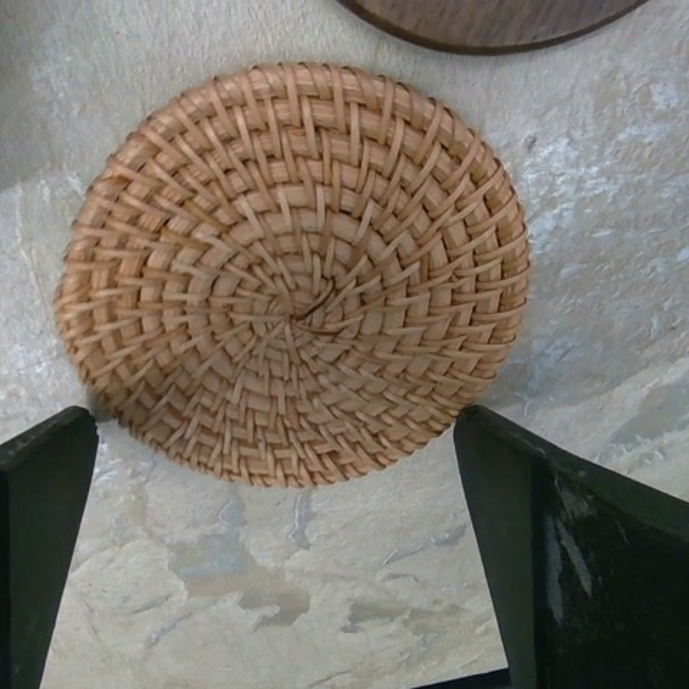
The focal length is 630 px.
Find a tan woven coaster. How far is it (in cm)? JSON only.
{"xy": [293, 290], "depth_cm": 13.1}
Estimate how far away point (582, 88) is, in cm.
11.6
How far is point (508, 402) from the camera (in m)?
0.153
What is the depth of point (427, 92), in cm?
11.6
